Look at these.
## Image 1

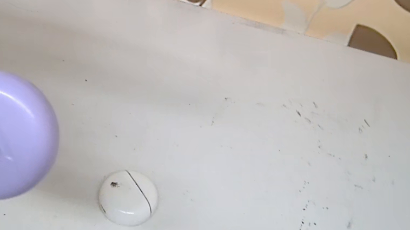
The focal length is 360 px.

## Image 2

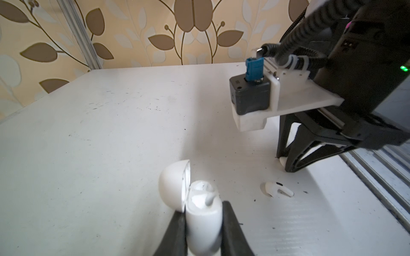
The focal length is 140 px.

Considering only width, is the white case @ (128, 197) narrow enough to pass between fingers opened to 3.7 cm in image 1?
nope

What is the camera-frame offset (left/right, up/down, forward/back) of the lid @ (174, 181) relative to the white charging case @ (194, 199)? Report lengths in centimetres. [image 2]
left: 1.2, up: 0.8, forward: 0.3

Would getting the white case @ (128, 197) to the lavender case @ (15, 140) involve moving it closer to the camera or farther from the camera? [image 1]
closer

